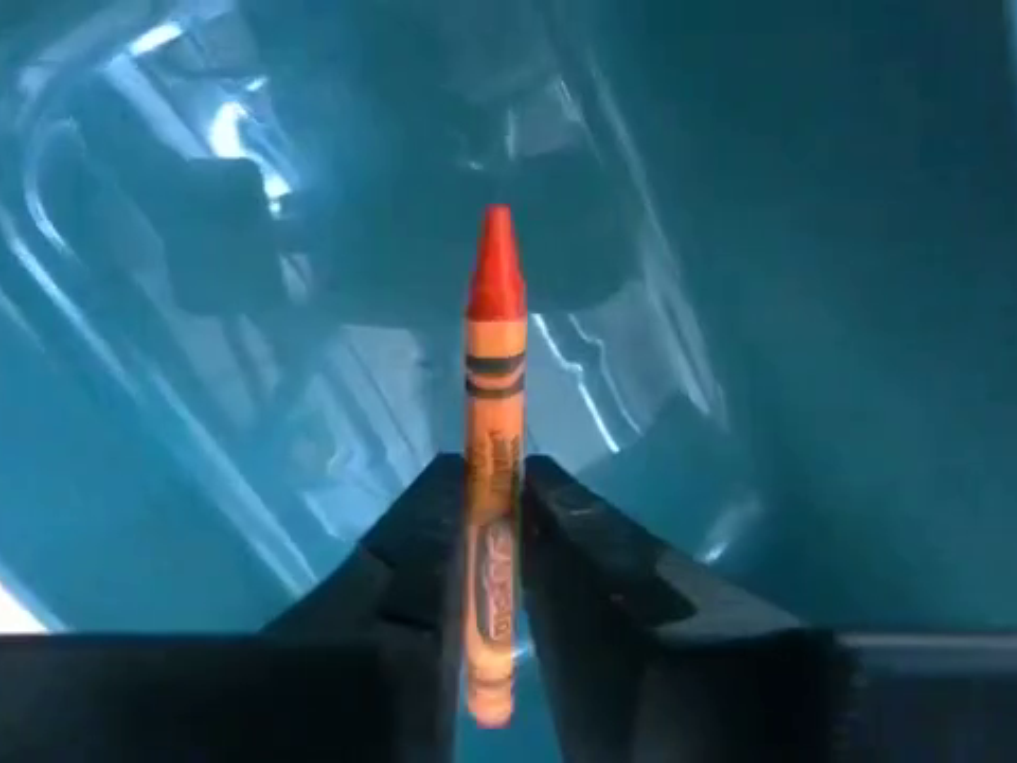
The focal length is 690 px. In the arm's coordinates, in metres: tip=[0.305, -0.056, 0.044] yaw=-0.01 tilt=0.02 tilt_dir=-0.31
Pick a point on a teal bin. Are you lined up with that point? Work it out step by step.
Teal bin: at (126, 208)
Going straight down, the gripper lands at: (504, 497)
Gap right in the picture ~ -0.070 m
Gap up in the picture ~ 0.039 m
Picture right, in the arm's axes = (cos(yaw), sin(yaw)) = (cos(-0.01), sin(-0.01)) = (1.000, -0.010)
Picture up, in the arm's axes = (-sin(yaw), cos(yaw)) = (0.010, 1.000)
Move = gap right * picture right + gap up * picture up = -0.070 * (1.000, -0.010) + 0.039 * (0.010, 1.000) = (-0.070, 0.040) m
Goal = tip + move = (0.305, -0.056) + (-0.070, 0.040) = (0.235, -0.016) m
Distance to move = sqrt((-0.070)**2 + 0.040**2) = 0.081 m
Lined up (within 0.02 m)? 0.081 >= 0.02, so no
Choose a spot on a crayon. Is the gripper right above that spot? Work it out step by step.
Crayon: at (496, 308)
Going straight down, the gripper lands at: (504, 497)
Gap right in the picture ~ -0.003 m
Gap up in the picture ~ 0.033 m
Picture right, in the arm's axes = (cos(yaw), sin(yaw)) = (cos(-0.01), sin(-0.01)) = (1.000, -0.010)
Picture up, in the arm's axes = (-sin(yaw), cos(yaw)) = (0.010, 1.000)
Move = gap right * picture right + gap up * picture up = -0.003 * (1.000, -0.010) + 0.033 * (0.010, 1.000) = (-0.003, 0.033) m
Goal = tip + move = (0.305, -0.056) + (-0.003, 0.033) = (0.302, -0.023) m
Distance to move = sqrt((-0.003)**2 + 0.033**2) = 0.033 m
Lined up (within 0.02 m)? 0.033 >= 0.02, so no
